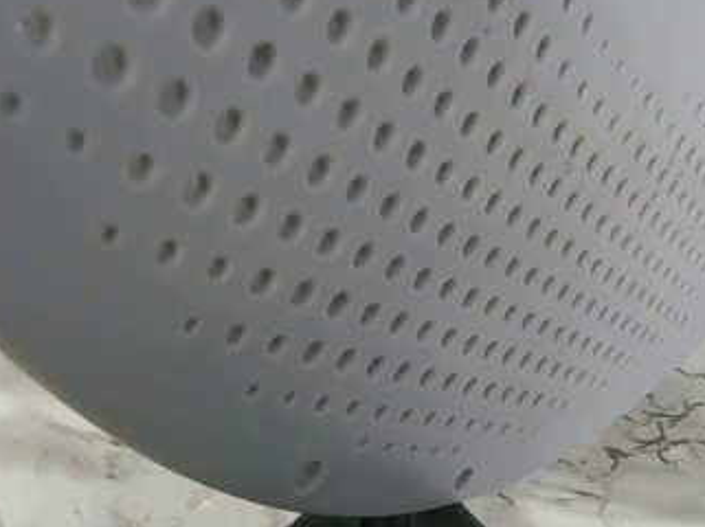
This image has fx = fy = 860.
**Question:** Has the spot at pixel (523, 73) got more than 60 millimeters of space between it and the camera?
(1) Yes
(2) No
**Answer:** (1) Yes

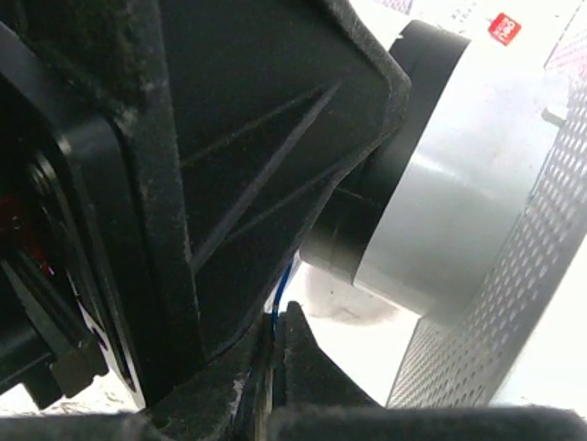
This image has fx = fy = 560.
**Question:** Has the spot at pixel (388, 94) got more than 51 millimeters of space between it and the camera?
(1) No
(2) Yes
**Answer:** (2) Yes

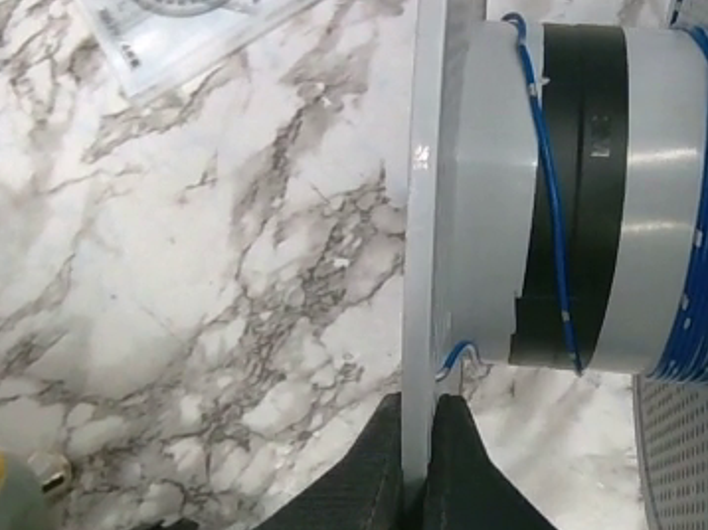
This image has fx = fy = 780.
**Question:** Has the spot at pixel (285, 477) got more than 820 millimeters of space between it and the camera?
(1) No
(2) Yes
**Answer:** (1) No

